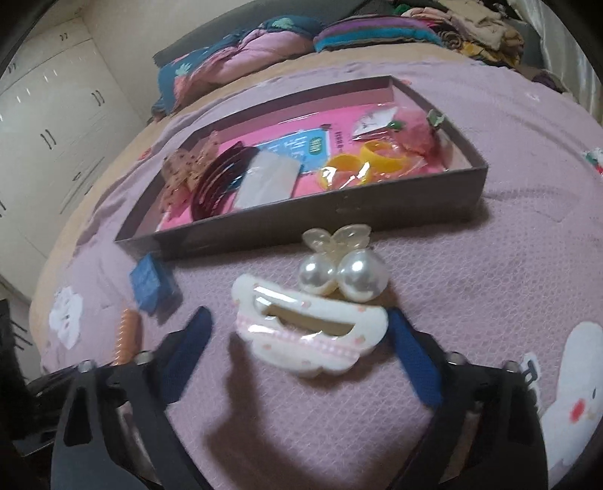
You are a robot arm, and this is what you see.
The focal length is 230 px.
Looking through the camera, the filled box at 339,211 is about 12 cm away.
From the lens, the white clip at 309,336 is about 9 cm away.
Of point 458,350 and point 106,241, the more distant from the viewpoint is point 106,241.
